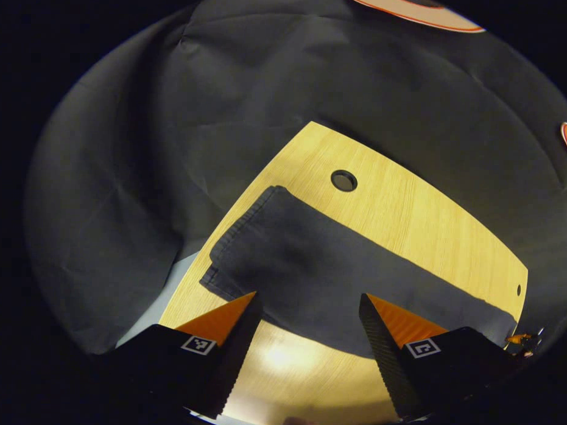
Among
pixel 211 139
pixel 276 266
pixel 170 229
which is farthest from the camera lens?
pixel 170 229

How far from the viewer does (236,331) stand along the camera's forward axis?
0.089 meters

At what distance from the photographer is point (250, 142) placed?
1.774 ft

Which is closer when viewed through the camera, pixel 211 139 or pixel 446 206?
pixel 446 206

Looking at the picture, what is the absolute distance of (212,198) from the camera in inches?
28.34

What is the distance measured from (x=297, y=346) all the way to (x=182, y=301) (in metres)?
0.181

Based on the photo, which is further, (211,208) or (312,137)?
(211,208)

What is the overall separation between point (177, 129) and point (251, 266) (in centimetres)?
48.7

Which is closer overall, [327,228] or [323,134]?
[327,228]

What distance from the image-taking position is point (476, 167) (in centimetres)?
24.7

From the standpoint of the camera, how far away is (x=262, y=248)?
0.858 feet

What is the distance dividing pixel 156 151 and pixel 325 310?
0.602 meters

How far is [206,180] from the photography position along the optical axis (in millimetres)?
647

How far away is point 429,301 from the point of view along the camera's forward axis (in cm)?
23.9

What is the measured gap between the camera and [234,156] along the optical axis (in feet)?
1.909

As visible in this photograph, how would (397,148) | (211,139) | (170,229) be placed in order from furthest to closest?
1. (170,229)
2. (211,139)
3. (397,148)

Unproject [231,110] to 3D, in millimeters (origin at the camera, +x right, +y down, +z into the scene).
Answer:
(-152, -312, 452)

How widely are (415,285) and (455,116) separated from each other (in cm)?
36.1

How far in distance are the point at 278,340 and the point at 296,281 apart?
0.343 feet

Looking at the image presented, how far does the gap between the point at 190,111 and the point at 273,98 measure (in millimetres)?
232

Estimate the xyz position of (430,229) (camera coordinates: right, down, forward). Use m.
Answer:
(0.297, 0.039, 0.313)

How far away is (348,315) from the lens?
233 mm

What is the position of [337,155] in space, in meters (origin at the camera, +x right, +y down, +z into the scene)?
(0.110, -0.136, 0.380)
